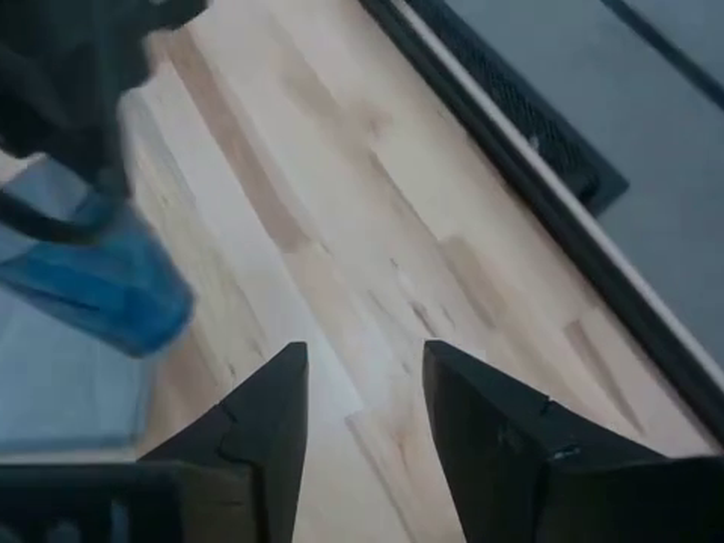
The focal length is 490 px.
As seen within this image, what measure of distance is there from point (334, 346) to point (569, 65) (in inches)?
66.93

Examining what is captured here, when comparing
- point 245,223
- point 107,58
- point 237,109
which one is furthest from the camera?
point 237,109

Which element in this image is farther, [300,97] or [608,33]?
[608,33]

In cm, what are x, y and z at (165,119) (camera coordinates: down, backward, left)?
(-15.7, -48.8, 20.4)

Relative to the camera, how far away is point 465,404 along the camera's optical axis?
0.270 feet

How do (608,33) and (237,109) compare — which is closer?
(237,109)

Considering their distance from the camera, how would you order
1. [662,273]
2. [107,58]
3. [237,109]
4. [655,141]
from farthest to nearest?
[655,141] → [662,273] → [237,109] → [107,58]

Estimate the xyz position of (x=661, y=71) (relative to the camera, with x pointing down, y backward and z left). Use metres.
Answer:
(-0.681, -1.751, -1.014)

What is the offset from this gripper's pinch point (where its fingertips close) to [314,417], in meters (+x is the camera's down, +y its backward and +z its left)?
(0.097, -0.278, 0.039)

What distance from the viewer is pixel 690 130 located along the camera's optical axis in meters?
1.65

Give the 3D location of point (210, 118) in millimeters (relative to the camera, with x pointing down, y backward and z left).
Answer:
(-158, -493, 158)

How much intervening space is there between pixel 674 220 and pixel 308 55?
4.524 feet

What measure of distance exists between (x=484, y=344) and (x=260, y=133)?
297mm

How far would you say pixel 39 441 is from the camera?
1.144ft

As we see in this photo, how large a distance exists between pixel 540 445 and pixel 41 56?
0.21 metres

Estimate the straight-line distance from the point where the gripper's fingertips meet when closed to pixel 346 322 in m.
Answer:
0.31

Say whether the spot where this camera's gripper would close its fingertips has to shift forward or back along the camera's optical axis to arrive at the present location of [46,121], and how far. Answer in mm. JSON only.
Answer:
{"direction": "forward", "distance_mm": 90}

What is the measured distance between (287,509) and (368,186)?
1.359 ft

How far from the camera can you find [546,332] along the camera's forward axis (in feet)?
1.41

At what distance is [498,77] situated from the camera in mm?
907

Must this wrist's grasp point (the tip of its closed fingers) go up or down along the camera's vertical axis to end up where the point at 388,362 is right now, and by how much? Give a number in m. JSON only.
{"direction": "down", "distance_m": 0.057}

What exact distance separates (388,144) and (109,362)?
1.074 ft

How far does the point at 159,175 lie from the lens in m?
0.46

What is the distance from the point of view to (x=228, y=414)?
70 millimetres

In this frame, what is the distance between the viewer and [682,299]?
1408 mm

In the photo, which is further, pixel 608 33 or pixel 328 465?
pixel 608 33

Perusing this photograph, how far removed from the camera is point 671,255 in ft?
4.79
